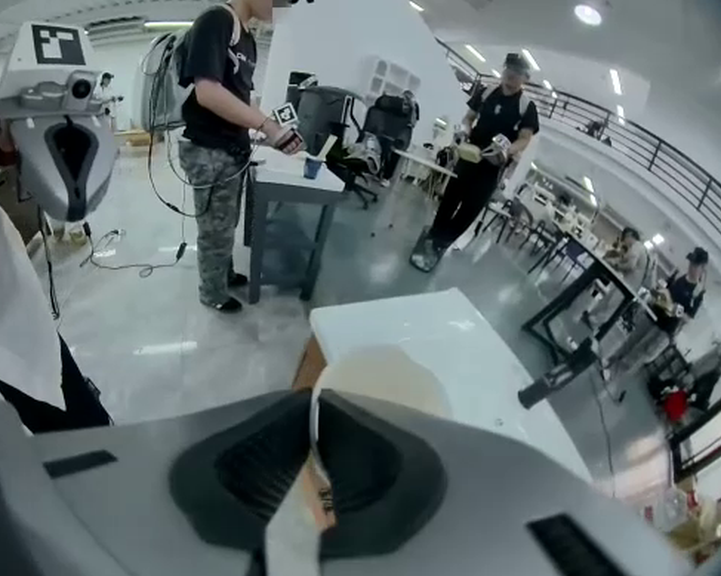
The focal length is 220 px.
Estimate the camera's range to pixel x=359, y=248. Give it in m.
1.57 m.
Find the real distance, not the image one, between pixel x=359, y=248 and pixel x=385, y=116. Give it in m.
1.59 m.
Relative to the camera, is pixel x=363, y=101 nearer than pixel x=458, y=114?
Yes.
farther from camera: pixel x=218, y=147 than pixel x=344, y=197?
No.
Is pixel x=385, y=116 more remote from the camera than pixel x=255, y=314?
Yes.
